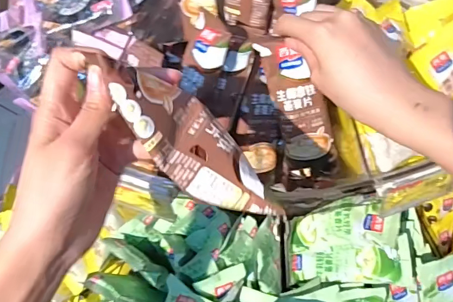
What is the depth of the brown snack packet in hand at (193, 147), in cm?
23.7
